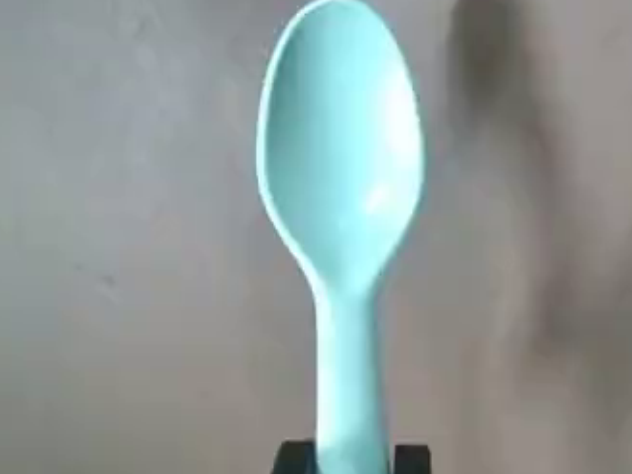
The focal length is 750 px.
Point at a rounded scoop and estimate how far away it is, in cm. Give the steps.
Pixel: (340, 147)
Endpoints: (257, 143), (421, 143)
Size in the image = 421 - 257 = 164 px
Real size ≈ 3.2 cm
Depth = focal length * real size / size in the image = 750 * 3.2 / 164 = 14.6 cm
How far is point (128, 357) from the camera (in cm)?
24.1
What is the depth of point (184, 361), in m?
0.232
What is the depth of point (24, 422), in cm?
27.7
